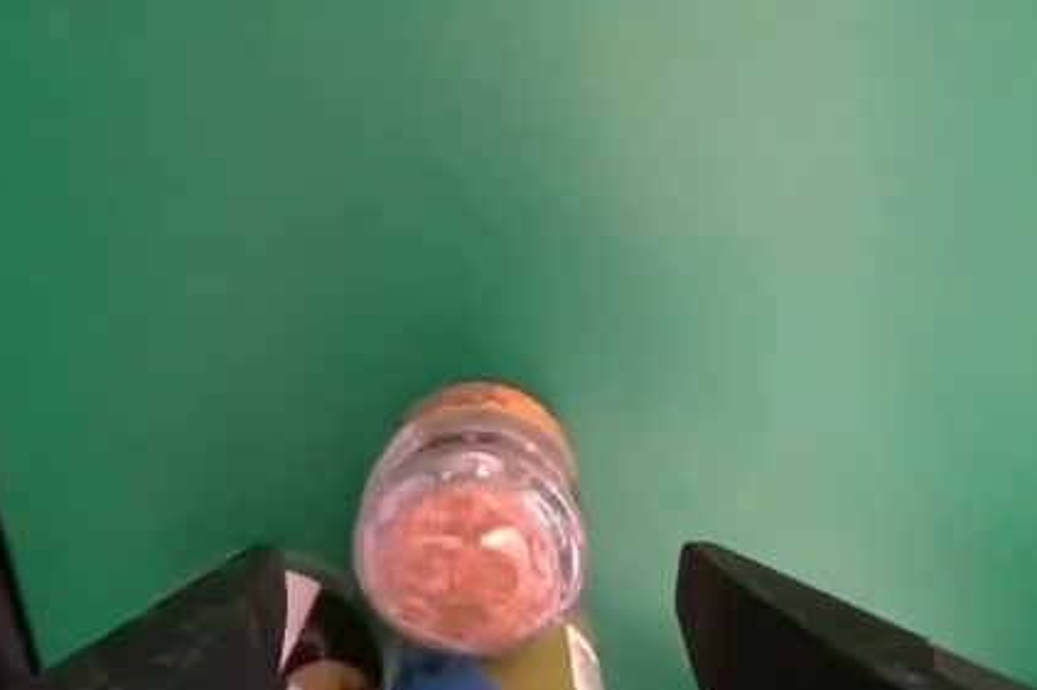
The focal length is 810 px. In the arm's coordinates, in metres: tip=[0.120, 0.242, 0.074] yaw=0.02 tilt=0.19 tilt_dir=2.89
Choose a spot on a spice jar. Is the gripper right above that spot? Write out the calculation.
Spice jar: at (468, 519)
Where the gripper would land: (506, 533)
Error right in the image ≈ -0.006 m
Error up in the image ≈ 0.002 m
Image right, in the arm's axes = (cos(yaw), sin(yaw)) = (cos(0.02), sin(0.02)) = (1.000, 0.020)
Image up, in the arm's axes = (-sin(yaw), cos(yaw)) = (-0.020, 1.000)
Move = error right × image right + error up × image up = -0.006 × (1.000, 0.020) + 0.002 × (-0.020, 1.000) = (-0.006, 0.002) m
Target = tip + move = (0.120, 0.242) + (-0.006, 0.002) = (0.114, 0.244) m
Length of the move = √((-0.006)² + 0.002²) = 0.006 m
Lined up (within 0.02 m)? 0.006 < 0.02, so yes
